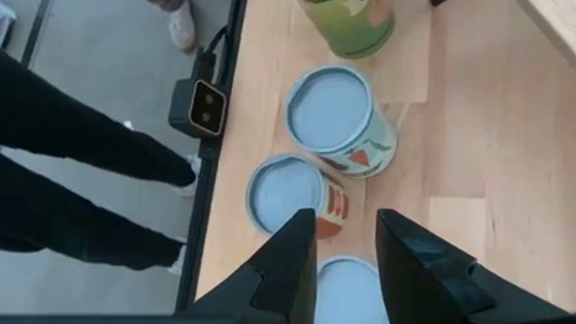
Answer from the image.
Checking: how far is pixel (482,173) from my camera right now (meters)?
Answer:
0.314
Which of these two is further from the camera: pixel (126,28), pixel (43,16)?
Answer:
pixel (43,16)
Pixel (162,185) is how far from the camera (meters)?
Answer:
1.480
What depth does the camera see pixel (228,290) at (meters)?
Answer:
0.065
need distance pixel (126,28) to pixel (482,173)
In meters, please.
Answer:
1.819
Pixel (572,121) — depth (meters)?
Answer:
0.296
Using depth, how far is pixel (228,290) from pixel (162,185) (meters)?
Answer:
1.475
